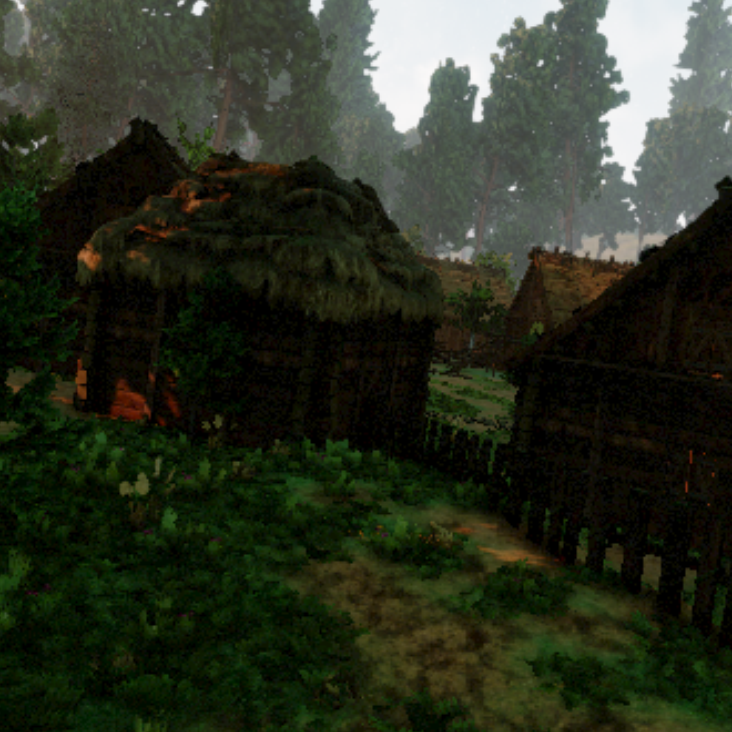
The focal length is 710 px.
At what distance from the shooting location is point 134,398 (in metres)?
16.7

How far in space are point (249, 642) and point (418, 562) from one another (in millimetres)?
2727

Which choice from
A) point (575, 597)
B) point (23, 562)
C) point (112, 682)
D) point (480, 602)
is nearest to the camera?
point (112, 682)

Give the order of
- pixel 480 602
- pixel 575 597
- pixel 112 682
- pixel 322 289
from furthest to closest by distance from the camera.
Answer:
pixel 322 289 > pixel 575 597 > pixel 480 602 > pixel 112 682

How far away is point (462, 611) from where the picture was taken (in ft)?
24.1

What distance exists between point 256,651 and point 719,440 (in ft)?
39.7

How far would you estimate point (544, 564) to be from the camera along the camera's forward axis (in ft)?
30.2

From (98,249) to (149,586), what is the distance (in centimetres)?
1070

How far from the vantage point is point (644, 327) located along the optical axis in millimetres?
15974

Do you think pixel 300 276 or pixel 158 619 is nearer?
pixel 158 619

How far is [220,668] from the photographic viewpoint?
5.84m

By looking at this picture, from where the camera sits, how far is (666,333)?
15572 millimetres

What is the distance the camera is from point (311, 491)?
36.0 feet

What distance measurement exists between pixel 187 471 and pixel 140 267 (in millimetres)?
6622

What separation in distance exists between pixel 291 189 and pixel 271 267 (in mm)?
2754

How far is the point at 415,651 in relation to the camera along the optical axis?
6492 millimetres

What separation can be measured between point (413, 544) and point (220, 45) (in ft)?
267

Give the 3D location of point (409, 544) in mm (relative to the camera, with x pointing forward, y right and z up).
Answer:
(8972, 583, -2206)

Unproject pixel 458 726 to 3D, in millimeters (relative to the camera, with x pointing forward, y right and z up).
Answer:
(5304, 702, -2631)

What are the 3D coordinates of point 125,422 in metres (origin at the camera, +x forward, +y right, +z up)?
(15.37, -4.92, -1.12)

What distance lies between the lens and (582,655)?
6473 millimetres

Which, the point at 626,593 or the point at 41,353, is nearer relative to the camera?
the point at 41,353

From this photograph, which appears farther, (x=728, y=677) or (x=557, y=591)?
(x=557, y=591)
